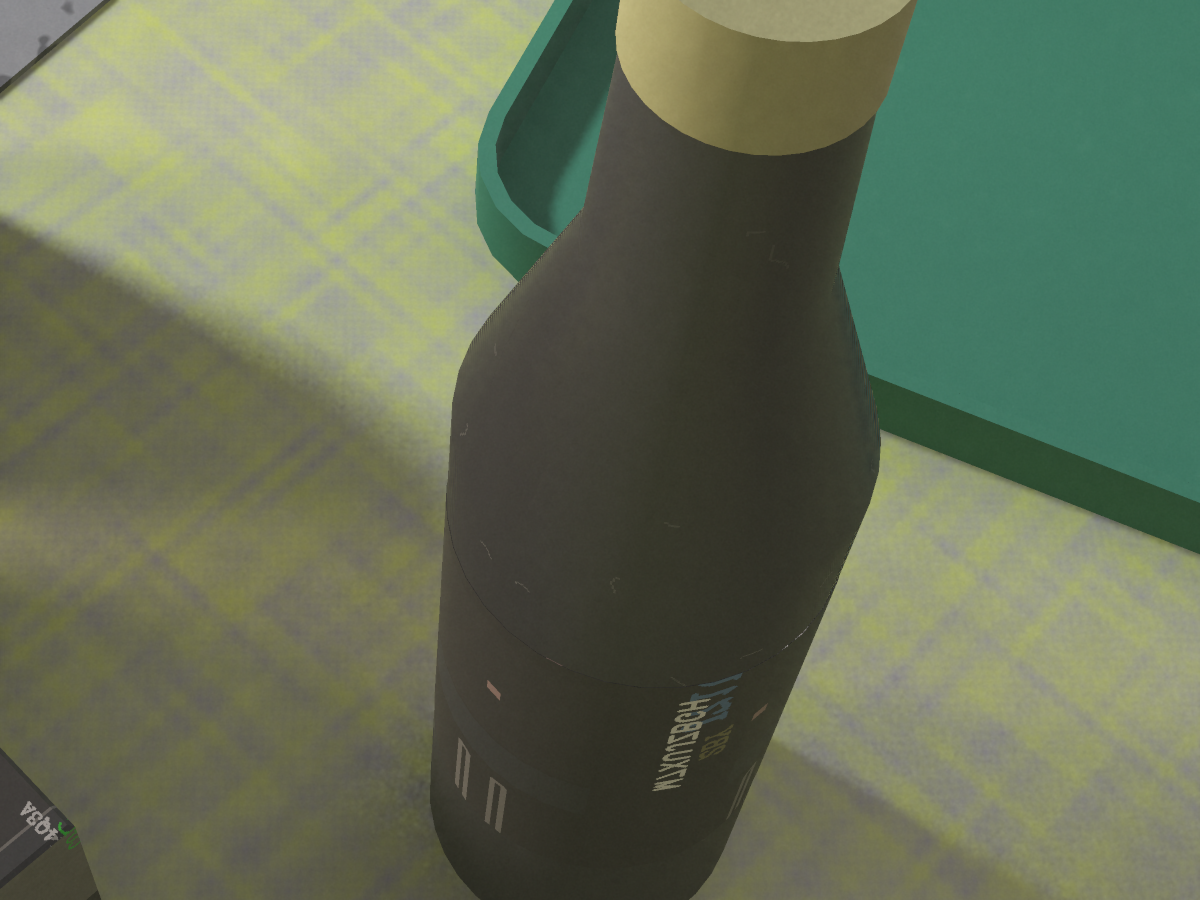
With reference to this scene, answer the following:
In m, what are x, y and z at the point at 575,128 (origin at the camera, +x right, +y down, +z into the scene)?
(-0.006, -0.077, 0.481)

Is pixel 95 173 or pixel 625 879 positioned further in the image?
pixel 95 173

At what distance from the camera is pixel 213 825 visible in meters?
0.387

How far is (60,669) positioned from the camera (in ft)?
1.314

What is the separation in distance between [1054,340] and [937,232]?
3.8cm

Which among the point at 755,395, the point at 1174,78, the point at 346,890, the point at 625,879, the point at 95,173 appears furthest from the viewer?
the point at 1174,78

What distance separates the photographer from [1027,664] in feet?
1.382

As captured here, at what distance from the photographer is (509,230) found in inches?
17.66

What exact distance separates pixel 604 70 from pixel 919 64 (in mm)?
79

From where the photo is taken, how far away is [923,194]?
0.480m

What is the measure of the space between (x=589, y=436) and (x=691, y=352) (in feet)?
0.066

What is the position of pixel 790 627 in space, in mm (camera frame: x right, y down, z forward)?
(27, 25, 283)

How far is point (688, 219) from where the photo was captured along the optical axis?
8.61 inches

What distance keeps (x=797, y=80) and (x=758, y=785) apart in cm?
22.9

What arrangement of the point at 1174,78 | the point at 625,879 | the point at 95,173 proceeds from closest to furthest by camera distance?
the point at 625,879
the point at 95,173
the point at 1174,78

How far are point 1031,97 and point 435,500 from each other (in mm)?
187

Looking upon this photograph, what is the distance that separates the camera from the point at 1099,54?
1.671 feet

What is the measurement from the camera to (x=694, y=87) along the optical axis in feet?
0.662

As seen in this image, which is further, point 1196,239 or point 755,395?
point 1196,239

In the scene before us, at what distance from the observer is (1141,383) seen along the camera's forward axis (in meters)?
0.458

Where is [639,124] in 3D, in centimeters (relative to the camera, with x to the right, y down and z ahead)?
(0.4, -3.5, 21.4)

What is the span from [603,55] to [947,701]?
0.597 feet
